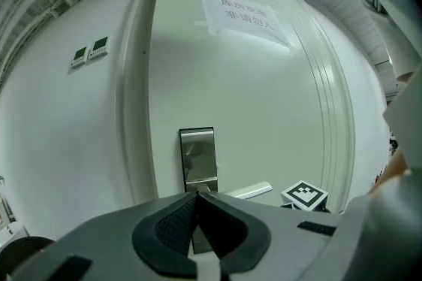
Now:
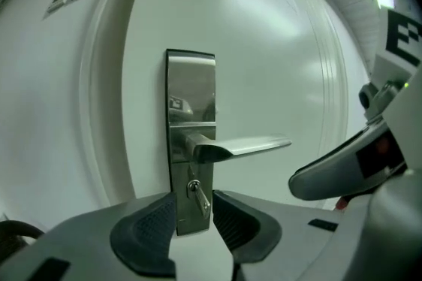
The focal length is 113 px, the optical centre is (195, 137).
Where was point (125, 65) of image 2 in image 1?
[152, 142]
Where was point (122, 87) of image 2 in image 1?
[153, 157]
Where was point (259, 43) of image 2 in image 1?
[251, 101]
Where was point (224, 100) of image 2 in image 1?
[223, 158]
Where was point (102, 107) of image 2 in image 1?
[136, 162]
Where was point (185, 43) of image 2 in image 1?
[191, 120]
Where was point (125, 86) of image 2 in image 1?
[155, 156]
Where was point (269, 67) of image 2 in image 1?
[260, 119]
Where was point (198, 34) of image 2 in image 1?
[200, 111]
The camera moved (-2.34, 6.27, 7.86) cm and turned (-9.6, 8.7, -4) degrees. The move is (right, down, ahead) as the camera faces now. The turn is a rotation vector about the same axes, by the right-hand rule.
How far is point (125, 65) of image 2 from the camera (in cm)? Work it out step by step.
In image 1: (152, 142)
Lens distortion: too large to triangulate
Estimated depth ≈ 11.9 cm
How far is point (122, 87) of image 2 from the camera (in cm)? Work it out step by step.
In image 1: (153, 157)
Lens distortion: too large to triangulate
Estimated depth ≈ 12.4 cm
